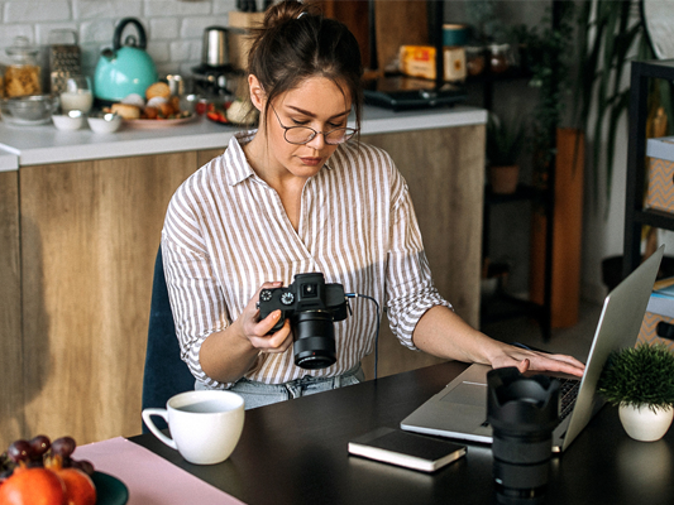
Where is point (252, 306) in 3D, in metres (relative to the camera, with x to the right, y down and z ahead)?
(-0.12, 0.08, 1.67)

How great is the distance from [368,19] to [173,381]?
210 cm

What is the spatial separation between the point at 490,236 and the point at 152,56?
1.60 metres

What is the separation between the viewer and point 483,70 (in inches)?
157

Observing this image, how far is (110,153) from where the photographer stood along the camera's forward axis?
9.87ft

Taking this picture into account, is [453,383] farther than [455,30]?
No

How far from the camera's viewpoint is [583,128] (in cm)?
430

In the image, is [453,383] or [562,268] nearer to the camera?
[453,383]

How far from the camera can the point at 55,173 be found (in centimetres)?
294

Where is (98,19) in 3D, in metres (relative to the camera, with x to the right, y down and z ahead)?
(-0.72, -0.71, 3.60)

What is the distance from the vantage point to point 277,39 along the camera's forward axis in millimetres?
1948

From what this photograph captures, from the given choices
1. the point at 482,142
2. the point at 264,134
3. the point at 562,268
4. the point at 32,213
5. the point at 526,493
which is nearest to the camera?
the point at 526,493

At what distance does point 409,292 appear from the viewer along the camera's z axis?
2.17 meters

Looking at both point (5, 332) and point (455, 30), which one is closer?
point (5, 332)

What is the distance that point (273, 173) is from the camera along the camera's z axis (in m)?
2.11

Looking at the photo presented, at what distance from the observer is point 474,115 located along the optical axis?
11.5ft

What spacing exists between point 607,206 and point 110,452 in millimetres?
3325

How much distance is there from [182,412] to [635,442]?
602 mm

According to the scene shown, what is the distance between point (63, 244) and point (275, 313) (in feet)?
4.89

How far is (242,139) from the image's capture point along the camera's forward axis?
216 centimetres

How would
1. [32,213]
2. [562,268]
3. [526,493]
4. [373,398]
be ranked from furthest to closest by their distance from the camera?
[562,268] → [32,213] → [373,398] → [526,493]

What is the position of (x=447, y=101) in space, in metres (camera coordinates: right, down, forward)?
(0.33, -0.46, 3.51)

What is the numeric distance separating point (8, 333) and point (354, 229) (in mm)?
1184
